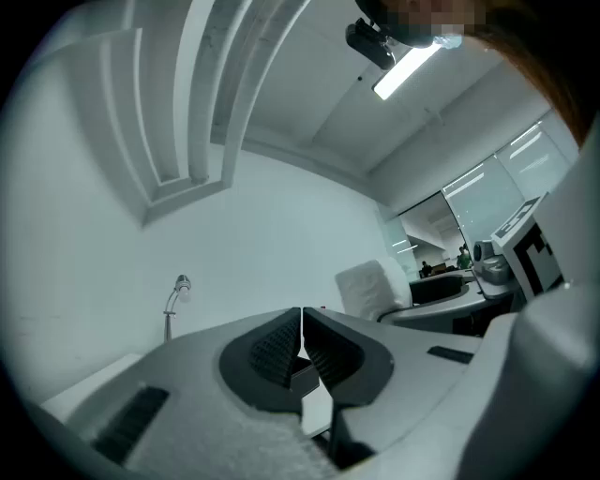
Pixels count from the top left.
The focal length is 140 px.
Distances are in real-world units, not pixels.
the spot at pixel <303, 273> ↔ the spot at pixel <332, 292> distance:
0.3 metres
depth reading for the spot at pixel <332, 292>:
1.1 metres
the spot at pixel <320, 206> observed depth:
1.5 metres
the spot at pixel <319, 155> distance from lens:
2.3 metres
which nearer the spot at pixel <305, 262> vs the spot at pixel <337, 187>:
the spot at pixel <305, 262>
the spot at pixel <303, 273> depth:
1.0 metres
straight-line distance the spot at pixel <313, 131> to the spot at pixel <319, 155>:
0.4 metres
